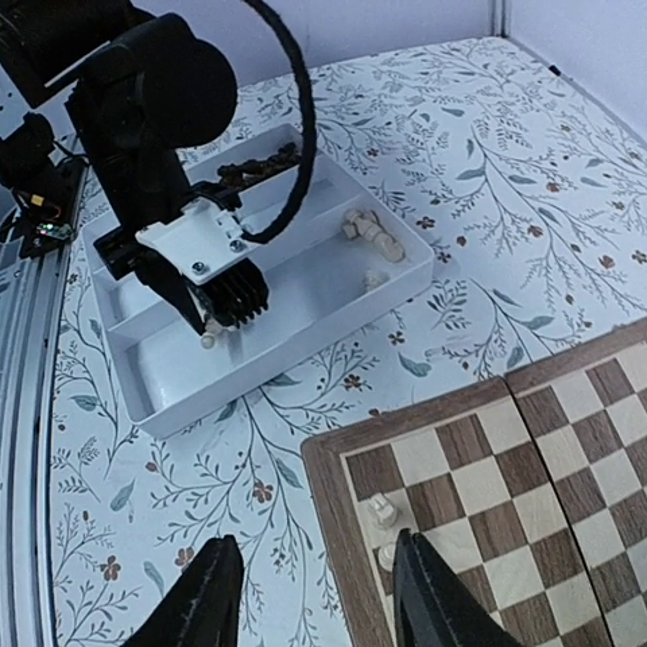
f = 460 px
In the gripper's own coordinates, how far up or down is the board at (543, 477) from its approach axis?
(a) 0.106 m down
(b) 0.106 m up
a
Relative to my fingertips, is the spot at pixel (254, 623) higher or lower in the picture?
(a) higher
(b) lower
b
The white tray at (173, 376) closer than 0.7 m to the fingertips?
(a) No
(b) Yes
b
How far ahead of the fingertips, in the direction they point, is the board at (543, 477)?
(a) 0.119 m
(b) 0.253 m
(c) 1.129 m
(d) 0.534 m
a
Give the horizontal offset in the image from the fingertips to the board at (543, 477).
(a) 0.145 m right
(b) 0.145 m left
a
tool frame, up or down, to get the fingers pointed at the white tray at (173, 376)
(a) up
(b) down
b
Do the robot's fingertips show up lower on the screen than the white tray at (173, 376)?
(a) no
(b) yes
b
